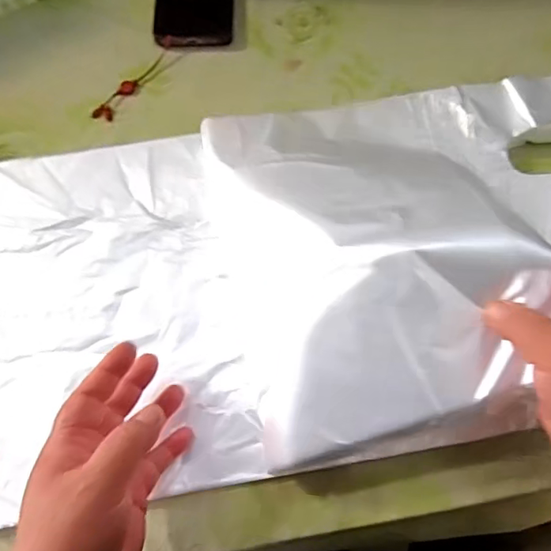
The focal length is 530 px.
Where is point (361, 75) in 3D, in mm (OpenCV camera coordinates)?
(86, -190, 535)

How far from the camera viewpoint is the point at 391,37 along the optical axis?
55.3cm

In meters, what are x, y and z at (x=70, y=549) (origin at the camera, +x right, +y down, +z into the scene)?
(-0.108, 0.146, 0.271)

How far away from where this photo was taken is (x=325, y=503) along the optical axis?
37.1cm

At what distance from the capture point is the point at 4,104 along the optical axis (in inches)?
21.47

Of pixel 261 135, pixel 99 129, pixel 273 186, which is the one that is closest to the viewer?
pixel 273 186

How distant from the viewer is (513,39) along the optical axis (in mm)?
537

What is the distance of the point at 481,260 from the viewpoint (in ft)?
1.067

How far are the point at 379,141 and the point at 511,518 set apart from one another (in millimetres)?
338

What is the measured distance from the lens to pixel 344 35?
556 millimetres

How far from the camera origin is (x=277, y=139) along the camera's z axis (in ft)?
1.479

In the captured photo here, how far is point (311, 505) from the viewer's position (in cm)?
37.2

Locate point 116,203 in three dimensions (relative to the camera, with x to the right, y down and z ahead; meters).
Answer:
(-0.137, -0.060, 0.486)

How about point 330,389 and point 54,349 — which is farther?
point 54,349

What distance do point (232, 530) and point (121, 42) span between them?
47.1 centimetres

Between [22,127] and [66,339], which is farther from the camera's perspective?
[22,127]

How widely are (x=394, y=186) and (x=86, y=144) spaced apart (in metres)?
0.296

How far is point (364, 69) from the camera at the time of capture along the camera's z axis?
537 mm

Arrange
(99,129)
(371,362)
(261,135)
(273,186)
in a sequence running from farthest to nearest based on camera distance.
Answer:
1. (99,129)
2. (261,135)
3. (273,186)
4. (371,362)

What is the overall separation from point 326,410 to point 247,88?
0.337 metres

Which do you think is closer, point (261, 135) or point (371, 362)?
point (371, 362)

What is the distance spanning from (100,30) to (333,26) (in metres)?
0.231
